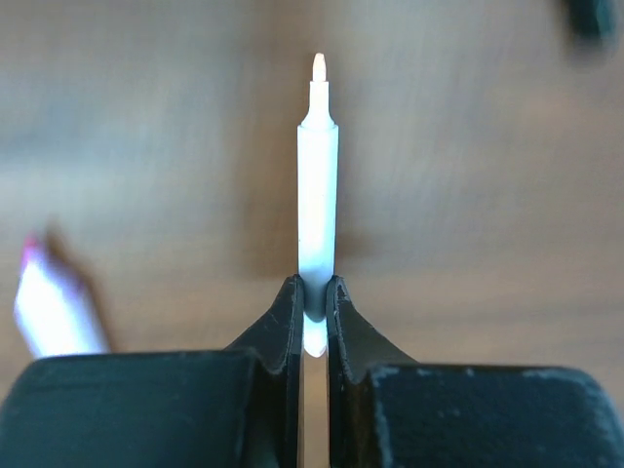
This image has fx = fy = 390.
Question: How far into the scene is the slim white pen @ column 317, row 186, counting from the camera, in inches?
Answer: 4.7

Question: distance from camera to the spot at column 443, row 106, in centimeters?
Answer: 12.8

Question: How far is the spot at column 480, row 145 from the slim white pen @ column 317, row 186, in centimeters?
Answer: 6.3

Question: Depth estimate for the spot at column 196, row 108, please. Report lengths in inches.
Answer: 4.8

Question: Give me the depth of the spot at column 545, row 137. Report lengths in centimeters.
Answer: 13.6

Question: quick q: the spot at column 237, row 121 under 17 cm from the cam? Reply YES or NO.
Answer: YES

